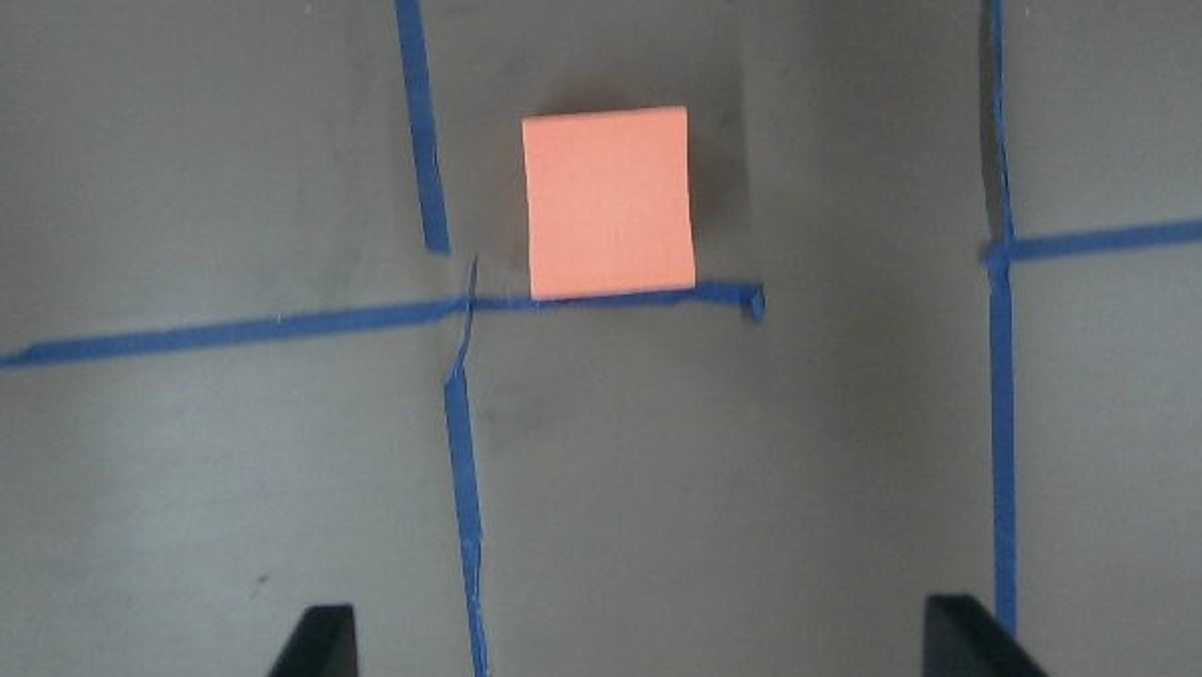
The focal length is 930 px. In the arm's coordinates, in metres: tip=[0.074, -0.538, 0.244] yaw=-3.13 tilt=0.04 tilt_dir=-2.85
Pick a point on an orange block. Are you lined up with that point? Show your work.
Orange block: at (608, 177)
Where the gripper would land: (574, 368)
Offset right in the picture ≈ 0.011 m
Offset up in the picture ≈ 0.081 m
Picture right, in the arm's axes = (cos(yaw), sin(yaw)) = (cos(-3.13), sin(-3.13)) = (-1.000, -0.012)
Picture up, in the arm's axes = (-sin(yaw), cos(yaw)) = (0.012, -1.000)
Move = offset right × picture right + offset up × picture up = 0.011 × (-1.000, -0.012) + 0.081 × (0.012, -1.000) = (-0.010, -0.081) m
New position = tip + move = (0.074, -0.538) + (-0.010, -0.081) = (0.064, -0.619) m
Distance to move = √((-0.010)² + (-0.081)²) = 0.082 m
Lined up (within 0.02 m)? 0.082 ≥ 0.02, so no
